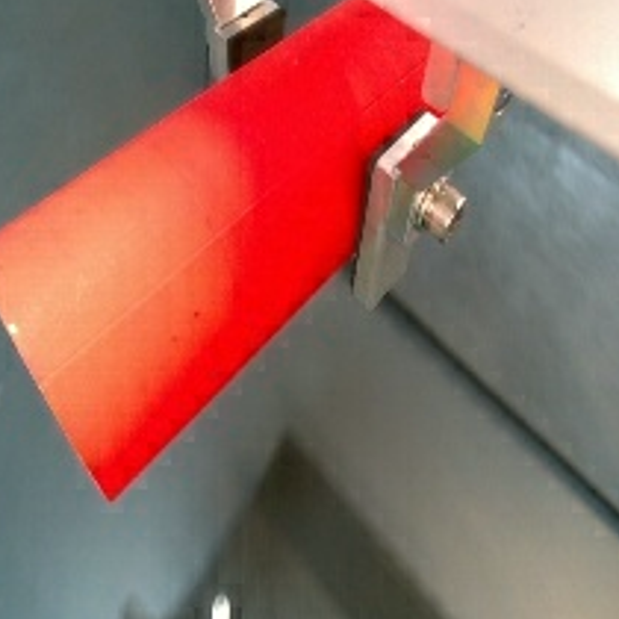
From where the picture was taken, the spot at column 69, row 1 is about 32.0 cm away.
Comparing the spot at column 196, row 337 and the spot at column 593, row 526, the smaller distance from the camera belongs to the spot at column 196, row 337.
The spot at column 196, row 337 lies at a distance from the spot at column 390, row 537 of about 21.3 cm.
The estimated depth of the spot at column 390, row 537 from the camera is 27.7 cm.
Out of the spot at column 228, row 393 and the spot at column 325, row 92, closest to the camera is the spot at column 325, row 92.
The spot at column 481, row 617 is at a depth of 26.5 cm.
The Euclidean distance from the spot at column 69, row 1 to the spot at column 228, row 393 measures 24.2 cm.
